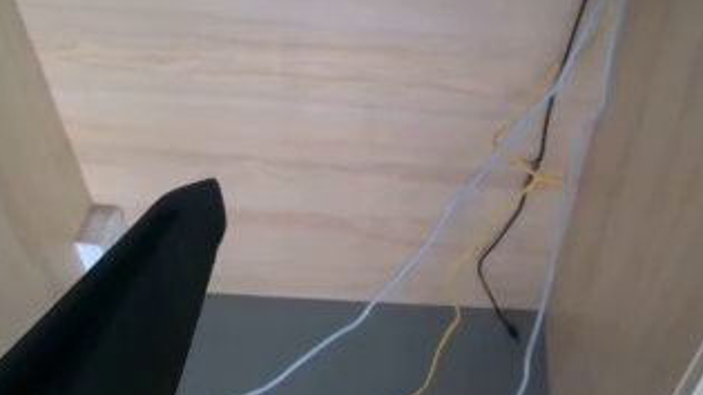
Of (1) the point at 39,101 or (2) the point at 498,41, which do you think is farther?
(1) the point at 39,101

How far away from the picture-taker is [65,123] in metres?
1.098

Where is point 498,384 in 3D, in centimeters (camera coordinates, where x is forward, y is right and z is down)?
(114.4, 23.1, 29.5)

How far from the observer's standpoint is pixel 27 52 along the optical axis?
1001 mm

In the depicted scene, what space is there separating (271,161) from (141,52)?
0.220m

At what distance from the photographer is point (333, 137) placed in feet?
3.430

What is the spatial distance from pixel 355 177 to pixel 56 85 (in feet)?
1.336

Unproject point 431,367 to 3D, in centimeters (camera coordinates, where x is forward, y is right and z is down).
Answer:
(117.2, 12.9, 27.0)

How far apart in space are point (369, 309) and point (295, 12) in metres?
0.530

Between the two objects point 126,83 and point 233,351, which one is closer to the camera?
point 126,83

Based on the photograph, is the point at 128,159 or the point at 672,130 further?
the point at 128,159

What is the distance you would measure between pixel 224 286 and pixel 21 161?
0.405 metres

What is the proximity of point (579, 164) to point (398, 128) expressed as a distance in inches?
9.92

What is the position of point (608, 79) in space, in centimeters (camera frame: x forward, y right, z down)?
(89.3, 31.4, -14.4)

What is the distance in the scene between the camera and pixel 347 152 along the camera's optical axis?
1.061 meters

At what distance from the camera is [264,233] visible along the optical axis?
1.194 meters

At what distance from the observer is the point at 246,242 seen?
121.7 centimetres

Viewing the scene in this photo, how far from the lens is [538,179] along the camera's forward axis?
1.033m

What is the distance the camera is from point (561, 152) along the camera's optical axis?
99.8 centimetres

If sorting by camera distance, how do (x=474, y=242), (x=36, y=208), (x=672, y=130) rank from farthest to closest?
1. (x=474, y=242)
2. (x=36, y=208)
3. (x=672, y=130)

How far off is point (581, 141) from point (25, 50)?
71.2 cm

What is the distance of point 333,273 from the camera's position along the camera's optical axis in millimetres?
1239

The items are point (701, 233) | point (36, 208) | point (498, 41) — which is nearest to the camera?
point (701, 233)
